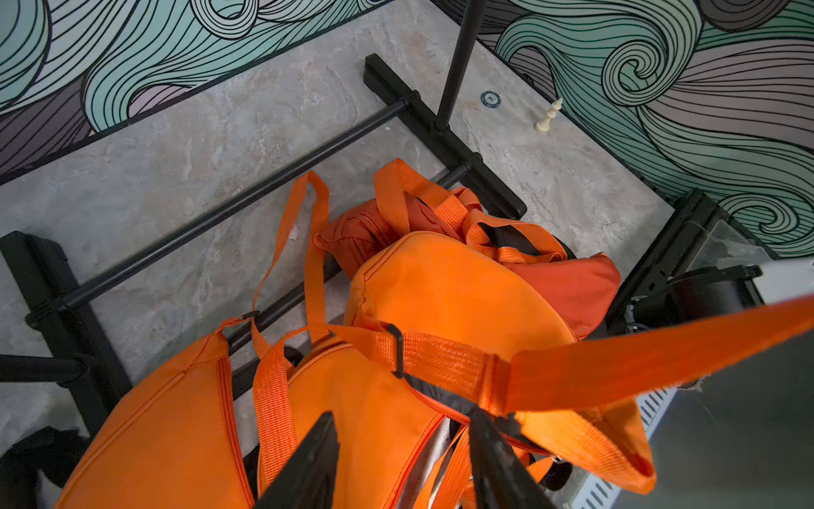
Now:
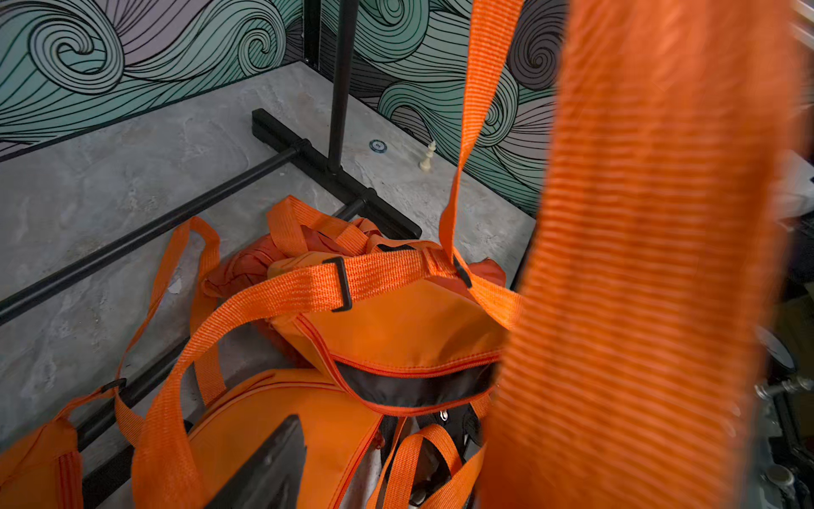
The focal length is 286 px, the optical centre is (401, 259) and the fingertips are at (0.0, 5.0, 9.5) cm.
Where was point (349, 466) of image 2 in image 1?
[424, 433]
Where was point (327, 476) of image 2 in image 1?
[407, 435]
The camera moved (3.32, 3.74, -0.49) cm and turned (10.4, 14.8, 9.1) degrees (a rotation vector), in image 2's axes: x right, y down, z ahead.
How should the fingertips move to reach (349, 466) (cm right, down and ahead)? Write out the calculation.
Match in image 1: (424, 433)
Lens distortion: small
Without the rotation = (424, 433) rotated by (-10.4, -14.8, -9.1) degrees = (384, 513)
Parallax in y = 513 - 466 = 47 px
Pixels from centre = 513 - 259 = 254 px
Depth = (focal length · move down - pixels from centre · move ahead) / parallax = (286 · 3.74 - 254 · (-0.49)) / 47 = (1069.64 - (-124.46)) / 47 = 1194.1 / 47 = 25.4 cm
Right of the camera ≈ -4.7 cm
Down from the camera ≈ 17.2 cm
From the fingertips = (right, down, depth) - fingertips = (-4.7, 17.2, 25.4) - (0.0, 5.0, 9.5) = (-4.7, 12.2, 15.9) cm
Between the fingers? no
